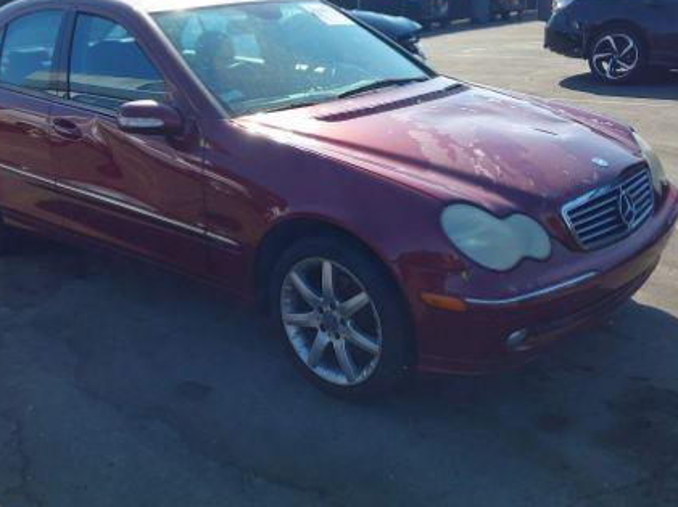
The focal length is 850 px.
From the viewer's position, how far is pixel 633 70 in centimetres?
1048

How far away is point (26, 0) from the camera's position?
495 cm

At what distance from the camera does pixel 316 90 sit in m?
4.14

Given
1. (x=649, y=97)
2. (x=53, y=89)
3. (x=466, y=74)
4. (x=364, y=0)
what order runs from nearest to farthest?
(x=53, y=89) → (x=649, y=97) → (x=466, y=74) → (x=364, y=0)

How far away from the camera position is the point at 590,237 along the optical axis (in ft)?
11.0

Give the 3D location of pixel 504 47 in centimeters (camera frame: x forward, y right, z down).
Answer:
(1635, 320, -398)

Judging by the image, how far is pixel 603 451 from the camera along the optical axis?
318 centimetres

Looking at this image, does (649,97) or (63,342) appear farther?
(649,97)

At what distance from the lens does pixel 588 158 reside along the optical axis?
3609 mm

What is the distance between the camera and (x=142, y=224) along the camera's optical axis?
4163mm

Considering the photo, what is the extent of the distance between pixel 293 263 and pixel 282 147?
1.60 feet

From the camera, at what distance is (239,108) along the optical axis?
152 inches

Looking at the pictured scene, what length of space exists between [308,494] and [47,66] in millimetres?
2880

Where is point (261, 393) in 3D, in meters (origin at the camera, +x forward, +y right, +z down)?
(3.70, -0.34, 0.61)

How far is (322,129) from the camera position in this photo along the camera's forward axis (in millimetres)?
3657

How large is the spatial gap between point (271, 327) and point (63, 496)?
4.95 ft

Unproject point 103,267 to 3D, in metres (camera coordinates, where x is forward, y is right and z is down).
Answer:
(5.24, -1.46, 0.09)

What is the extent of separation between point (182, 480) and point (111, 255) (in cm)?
173

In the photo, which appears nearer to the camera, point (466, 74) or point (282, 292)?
point (282, 292)

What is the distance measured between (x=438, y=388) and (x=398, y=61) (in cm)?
198

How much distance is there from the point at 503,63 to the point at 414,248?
11.2m

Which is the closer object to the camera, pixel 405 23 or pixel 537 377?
pixel 537 377

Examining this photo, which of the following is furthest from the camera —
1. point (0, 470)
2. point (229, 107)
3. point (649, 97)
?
point (649, 97)
